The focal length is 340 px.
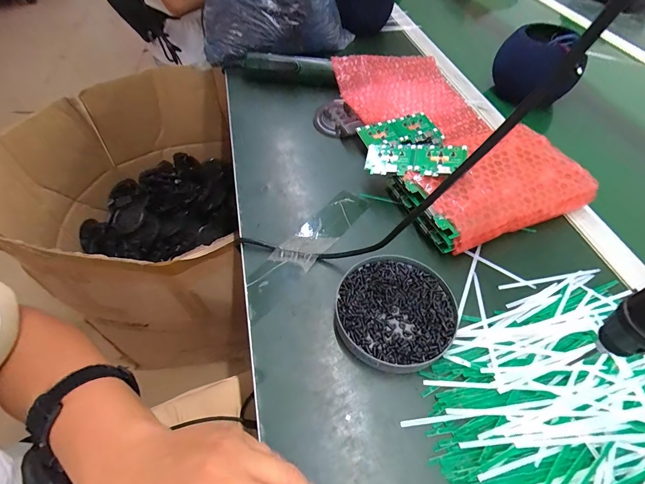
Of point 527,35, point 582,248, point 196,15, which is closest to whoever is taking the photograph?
point 582,248

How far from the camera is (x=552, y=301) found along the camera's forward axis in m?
0.34

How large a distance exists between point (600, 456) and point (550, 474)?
0.139ft

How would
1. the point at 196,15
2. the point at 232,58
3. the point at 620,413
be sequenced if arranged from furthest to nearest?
the point at 196,15, the point at 232,58, the point at 620,413

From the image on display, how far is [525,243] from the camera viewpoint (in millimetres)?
404

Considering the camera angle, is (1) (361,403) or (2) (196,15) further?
(2) (196,15)

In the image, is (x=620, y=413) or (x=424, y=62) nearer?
(x=620, y=413)

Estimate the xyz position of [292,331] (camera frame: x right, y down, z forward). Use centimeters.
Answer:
(-3.0, 8.7, 32.9)

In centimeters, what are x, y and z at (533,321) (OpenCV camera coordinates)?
(20.5, 7.7, 32.9)

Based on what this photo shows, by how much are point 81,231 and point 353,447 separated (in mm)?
916

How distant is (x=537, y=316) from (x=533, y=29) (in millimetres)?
498

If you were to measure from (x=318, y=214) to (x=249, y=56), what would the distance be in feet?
1.31

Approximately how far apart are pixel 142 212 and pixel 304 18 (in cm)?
68.6

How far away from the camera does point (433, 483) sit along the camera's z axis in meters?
0.25

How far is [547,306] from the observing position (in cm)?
34.2

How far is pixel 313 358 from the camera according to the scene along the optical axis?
31.3cm

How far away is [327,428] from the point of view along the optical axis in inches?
10.87

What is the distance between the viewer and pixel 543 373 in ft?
0.96

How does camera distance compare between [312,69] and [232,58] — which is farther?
[232,58]

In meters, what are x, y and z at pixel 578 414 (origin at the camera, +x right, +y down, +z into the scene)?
(0.206, 0.139, 0.271)

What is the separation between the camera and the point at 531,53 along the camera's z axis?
0.57m

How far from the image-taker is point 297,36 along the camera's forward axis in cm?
65.3

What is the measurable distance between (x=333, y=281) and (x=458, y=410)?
0.522 feet
